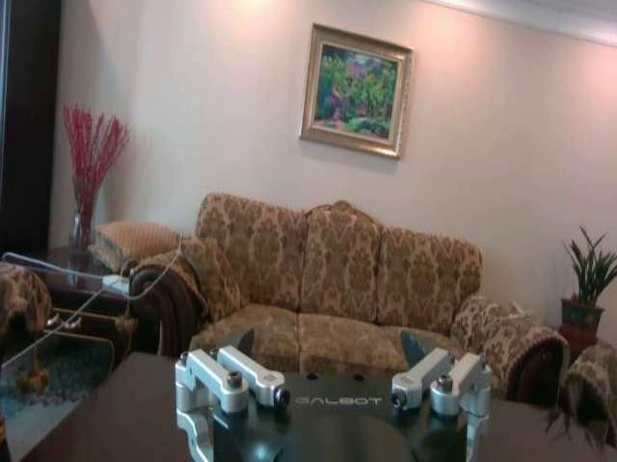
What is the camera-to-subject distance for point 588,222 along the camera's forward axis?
2587mm

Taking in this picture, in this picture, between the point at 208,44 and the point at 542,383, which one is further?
the point at 208,44

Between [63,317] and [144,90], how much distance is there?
4.400 ft

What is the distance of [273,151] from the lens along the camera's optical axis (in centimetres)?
240.7

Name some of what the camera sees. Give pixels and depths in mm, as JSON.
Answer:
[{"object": "table", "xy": [97, 415], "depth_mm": 777}]

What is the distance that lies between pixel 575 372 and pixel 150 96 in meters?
2.901

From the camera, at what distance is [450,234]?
2.522 m

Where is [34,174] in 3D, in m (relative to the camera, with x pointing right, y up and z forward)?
(-1.919, 0.299, 2.140)

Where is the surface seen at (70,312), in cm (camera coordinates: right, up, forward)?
(-122.9, -30.3, 157.6)

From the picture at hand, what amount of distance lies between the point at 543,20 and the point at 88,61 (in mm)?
3524

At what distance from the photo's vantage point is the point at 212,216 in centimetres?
209.5

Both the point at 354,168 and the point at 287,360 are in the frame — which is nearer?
the point at 287,360

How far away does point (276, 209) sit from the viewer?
2172 millimetres

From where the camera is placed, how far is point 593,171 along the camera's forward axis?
2.574 metres

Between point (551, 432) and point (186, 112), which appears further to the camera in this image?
point (186, 112)

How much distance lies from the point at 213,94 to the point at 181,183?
1.820 ft

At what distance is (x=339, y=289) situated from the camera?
2126mm

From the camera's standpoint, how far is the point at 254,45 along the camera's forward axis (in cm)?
236.7
